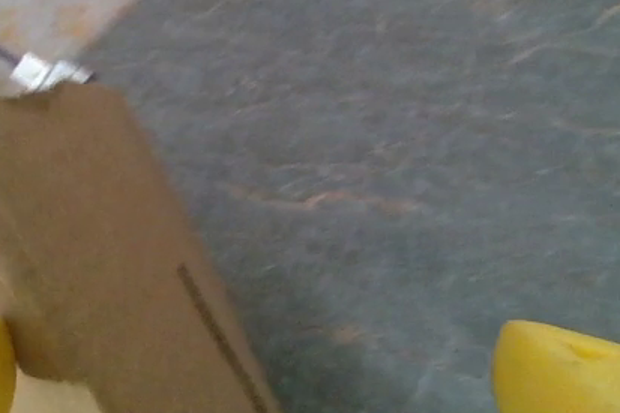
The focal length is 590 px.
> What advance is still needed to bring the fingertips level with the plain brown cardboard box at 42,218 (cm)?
1
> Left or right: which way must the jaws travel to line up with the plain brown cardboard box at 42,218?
left
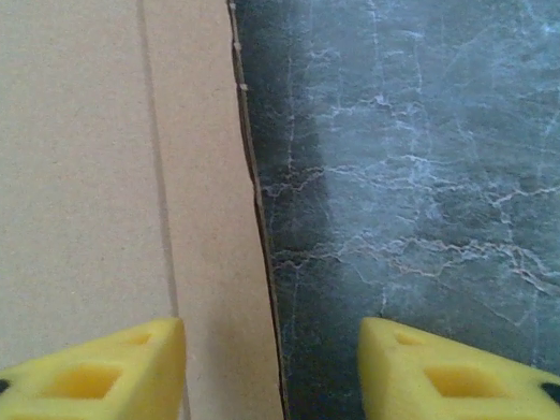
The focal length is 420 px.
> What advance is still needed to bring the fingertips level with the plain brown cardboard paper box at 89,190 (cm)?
5
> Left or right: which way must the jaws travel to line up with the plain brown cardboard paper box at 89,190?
left
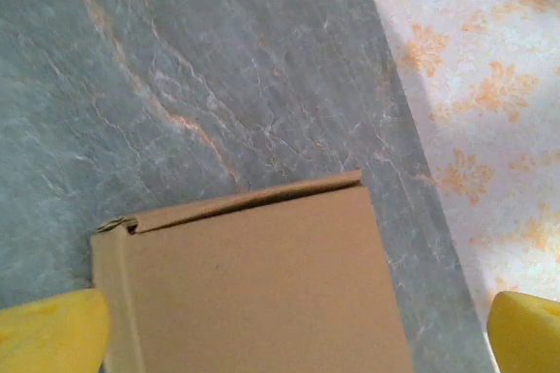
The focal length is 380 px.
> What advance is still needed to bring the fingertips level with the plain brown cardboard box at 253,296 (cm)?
6
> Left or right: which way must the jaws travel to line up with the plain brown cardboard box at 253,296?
left
